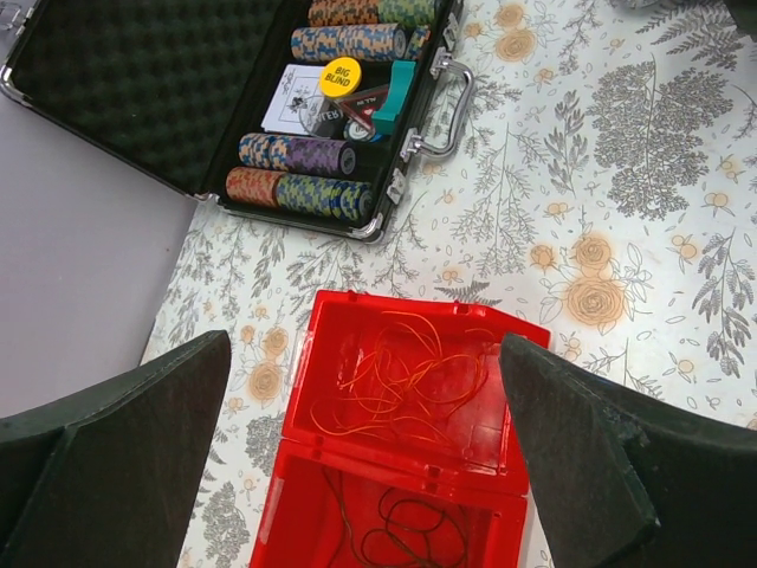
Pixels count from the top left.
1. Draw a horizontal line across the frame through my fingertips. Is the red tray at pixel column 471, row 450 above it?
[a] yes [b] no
b
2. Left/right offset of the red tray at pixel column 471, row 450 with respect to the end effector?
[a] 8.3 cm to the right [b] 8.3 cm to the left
a
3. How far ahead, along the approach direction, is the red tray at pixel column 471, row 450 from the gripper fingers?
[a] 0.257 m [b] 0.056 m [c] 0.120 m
b
